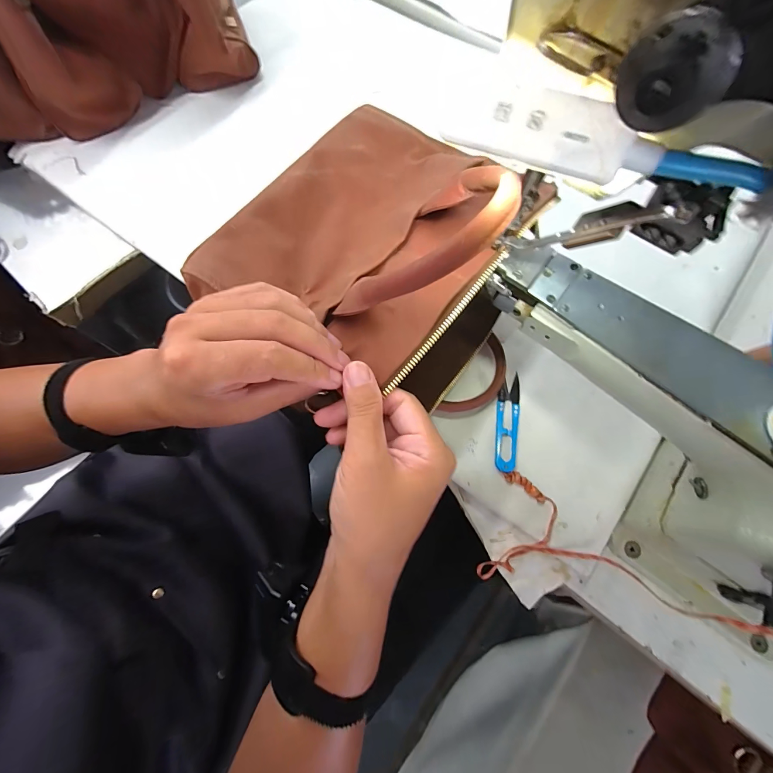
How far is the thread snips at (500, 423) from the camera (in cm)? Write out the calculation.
Endpoints: (514, 375), (511, 473)
Real size ≈ 9.8 cm
Size in pixels = sqrt((514 - 511)^2 + (473 - 375)^2) = 98 px
Focal length ≈ 340 px
Depth = focal length * real size / size in pixels = 340 * 9.8 / 98 = 34.0 cm
